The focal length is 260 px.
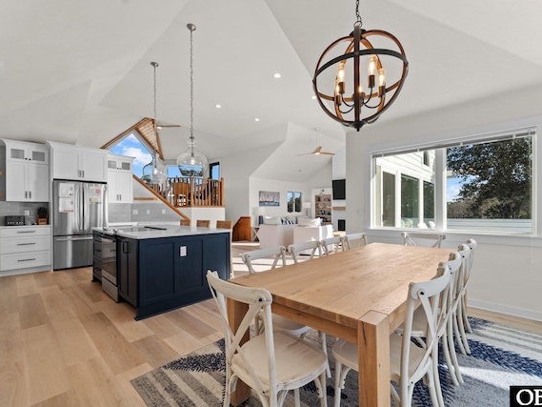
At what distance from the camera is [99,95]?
17.1 feet

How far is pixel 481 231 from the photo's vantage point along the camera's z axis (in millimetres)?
3193

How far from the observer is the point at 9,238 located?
4.66 m

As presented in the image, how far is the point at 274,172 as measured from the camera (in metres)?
10.2

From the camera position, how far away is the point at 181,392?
1.74m

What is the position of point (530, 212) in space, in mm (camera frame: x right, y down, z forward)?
(2938, 97, 2876)

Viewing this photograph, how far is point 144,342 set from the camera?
238 cm

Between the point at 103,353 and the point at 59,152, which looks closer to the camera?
the point at 103,353

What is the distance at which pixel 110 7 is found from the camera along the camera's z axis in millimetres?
2597

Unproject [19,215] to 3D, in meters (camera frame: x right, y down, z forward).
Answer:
(-4.87, 0.24, 5.13)

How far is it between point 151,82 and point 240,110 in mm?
2085

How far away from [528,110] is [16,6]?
16.3 feet

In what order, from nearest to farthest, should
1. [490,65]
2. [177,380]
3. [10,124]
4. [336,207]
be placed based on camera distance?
1. [177,380]
2. [490,65]
3. [10,124]
4. [336,207]

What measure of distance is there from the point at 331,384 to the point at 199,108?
246 inches

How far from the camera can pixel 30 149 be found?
5.02 metres

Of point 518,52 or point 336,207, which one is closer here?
point 518,52

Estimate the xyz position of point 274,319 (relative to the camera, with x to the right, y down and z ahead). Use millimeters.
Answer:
(29, 815, 1817)

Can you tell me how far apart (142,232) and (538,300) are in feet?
15.2

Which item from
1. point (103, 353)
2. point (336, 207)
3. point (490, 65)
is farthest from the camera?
point (336, 207)

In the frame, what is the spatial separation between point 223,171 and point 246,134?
258 cm

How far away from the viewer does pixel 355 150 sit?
4.32 metres

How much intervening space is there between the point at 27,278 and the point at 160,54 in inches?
172

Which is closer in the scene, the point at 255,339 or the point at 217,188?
the point at 255,339
